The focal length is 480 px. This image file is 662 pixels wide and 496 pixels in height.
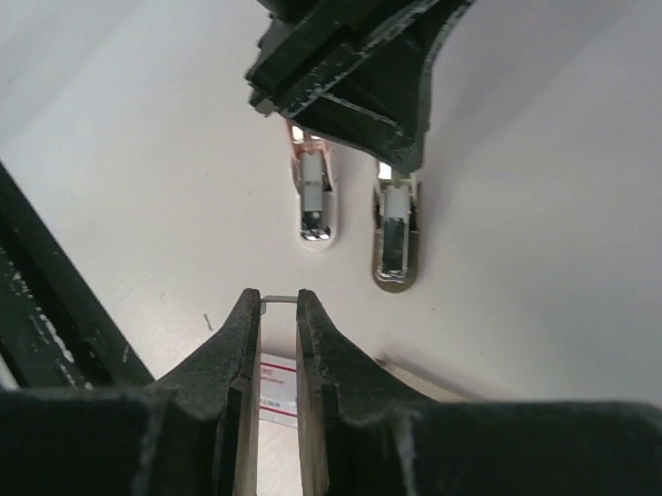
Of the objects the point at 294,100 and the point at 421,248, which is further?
the point at 421,248

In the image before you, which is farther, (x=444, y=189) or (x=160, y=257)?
(x=160, y=257)

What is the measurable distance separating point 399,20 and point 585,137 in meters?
0.182

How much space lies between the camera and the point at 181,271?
32.6 cm

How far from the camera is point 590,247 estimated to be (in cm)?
27.8

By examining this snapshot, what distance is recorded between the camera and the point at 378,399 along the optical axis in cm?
7.1

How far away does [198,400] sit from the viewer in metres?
0.067

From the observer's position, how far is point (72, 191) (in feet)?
1.185

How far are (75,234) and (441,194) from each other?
0.271m

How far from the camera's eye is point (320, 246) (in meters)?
0.307

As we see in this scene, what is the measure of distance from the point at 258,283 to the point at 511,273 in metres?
0.153

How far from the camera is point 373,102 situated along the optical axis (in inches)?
8.02

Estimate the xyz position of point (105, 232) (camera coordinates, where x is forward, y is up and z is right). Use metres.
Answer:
(0.347, 0.011, -0.171)

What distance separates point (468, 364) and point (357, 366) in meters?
0.207

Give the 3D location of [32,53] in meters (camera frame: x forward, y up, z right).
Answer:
(0.404, 0.176, -0.269)

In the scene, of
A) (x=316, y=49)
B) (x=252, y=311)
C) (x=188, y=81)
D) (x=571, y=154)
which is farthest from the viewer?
(x=188, y=81)

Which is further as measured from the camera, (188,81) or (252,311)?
(188,81)

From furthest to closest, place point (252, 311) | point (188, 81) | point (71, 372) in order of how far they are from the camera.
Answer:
1. point (188, 81)
2. point (71, 372)
3. point (252, 311)

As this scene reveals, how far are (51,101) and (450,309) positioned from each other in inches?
14.25

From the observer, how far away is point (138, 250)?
1.106 ft

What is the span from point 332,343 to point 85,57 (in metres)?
0.403

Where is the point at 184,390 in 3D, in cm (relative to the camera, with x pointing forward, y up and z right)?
(7.3, -2.2, -2.3)

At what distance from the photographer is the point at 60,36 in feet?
1.316
